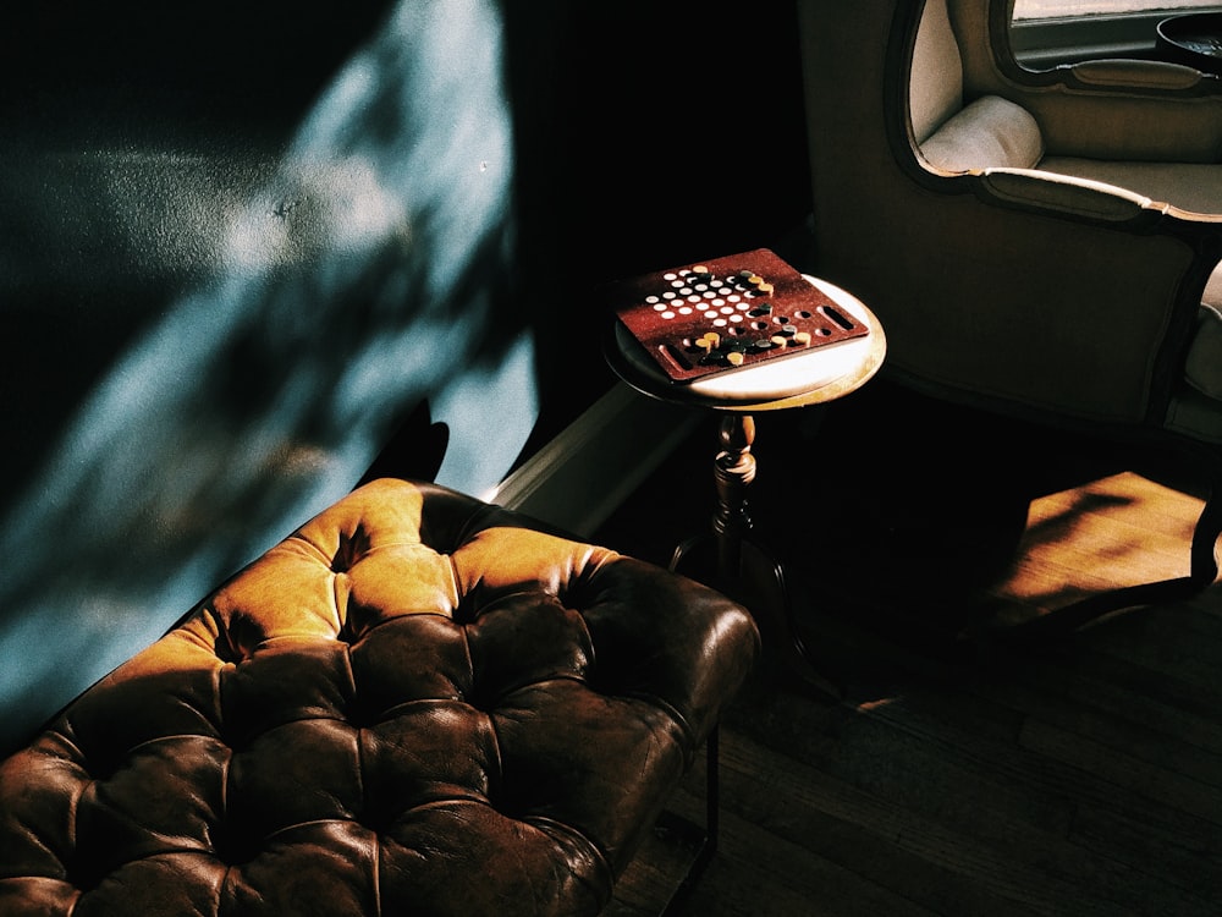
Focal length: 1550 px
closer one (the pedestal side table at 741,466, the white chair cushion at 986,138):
the pedestal side table
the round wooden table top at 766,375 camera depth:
2.05 m
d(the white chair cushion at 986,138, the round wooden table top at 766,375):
0.96 m
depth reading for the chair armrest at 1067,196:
2.37 m
